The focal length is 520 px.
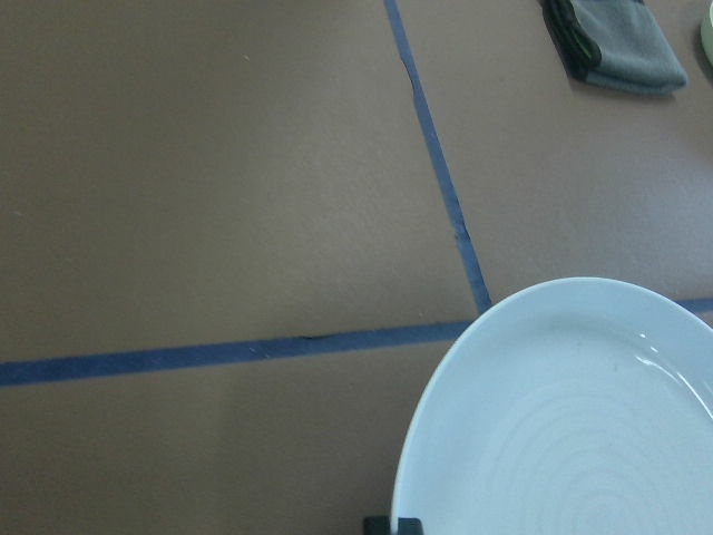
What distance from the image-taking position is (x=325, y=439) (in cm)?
23.4

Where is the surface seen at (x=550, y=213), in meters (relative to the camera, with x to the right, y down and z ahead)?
(0.128, -0.038, 0.342)

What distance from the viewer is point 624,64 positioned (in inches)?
16.51

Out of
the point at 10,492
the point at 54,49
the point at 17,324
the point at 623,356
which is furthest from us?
the point at 54,49

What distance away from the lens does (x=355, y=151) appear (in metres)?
0.316

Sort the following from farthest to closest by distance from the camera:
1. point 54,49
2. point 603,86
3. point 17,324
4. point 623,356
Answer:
point 603,86, point 54,49, point 623,356, point 17,324

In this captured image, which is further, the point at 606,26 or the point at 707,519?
the point at 606,26

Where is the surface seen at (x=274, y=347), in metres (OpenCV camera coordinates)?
(-0.039, 0.036, 0.247)

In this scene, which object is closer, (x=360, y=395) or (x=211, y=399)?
(x=211, y=399)

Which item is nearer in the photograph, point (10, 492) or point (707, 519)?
point (10, 492)

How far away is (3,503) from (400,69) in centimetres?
32.6

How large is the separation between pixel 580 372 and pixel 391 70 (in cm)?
23.6

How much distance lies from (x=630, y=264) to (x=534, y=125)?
0.119 m

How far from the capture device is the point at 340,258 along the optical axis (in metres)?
0.279

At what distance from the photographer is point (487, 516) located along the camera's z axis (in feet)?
0.664

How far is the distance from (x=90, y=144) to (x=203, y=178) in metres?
0.058

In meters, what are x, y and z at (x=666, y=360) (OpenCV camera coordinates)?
(0.145, 0.042, 0.242)

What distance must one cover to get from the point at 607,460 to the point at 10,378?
25.1 centimetres

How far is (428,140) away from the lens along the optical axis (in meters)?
0.338

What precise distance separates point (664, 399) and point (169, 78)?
0.308 metres

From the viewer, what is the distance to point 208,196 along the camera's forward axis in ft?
0.891

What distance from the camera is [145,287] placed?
0.241 metres

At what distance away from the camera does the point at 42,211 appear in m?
0.242
